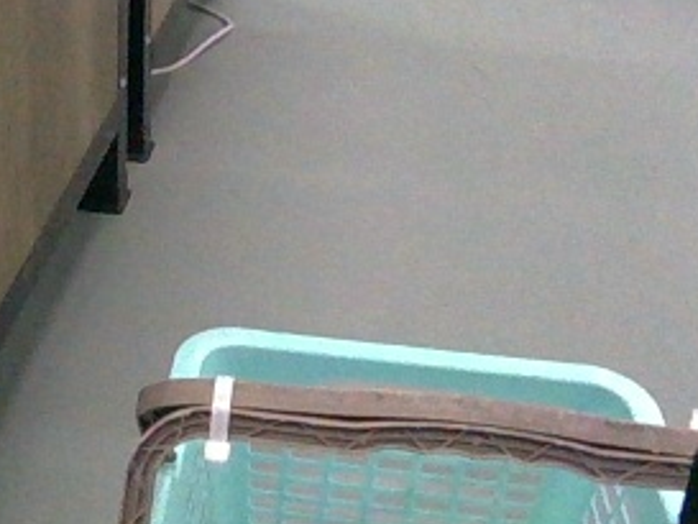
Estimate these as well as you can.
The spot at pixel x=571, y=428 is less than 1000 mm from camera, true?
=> yes
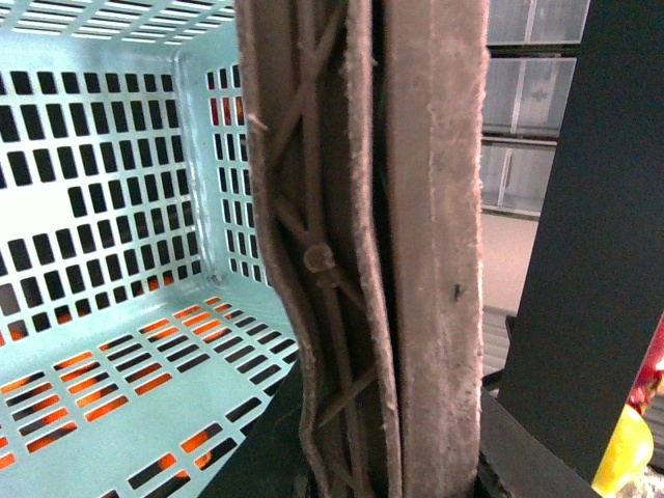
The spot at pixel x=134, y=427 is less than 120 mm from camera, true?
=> no
